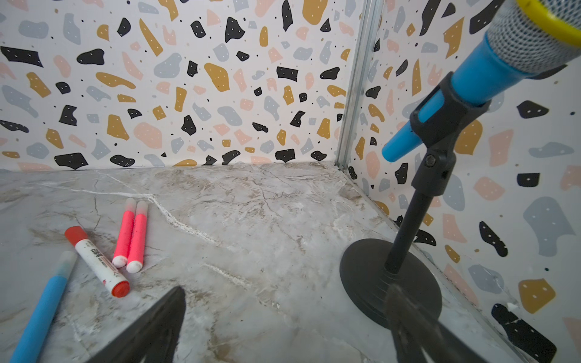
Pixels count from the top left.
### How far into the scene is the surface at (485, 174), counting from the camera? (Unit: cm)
About 27.2 cm.

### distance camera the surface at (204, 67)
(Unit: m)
About 0.440 m.

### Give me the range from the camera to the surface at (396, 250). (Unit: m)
About 0.228 m.

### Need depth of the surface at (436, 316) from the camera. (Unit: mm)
About 209 mm.

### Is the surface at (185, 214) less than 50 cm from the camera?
Yep.

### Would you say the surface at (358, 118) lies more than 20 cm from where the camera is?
Yep.

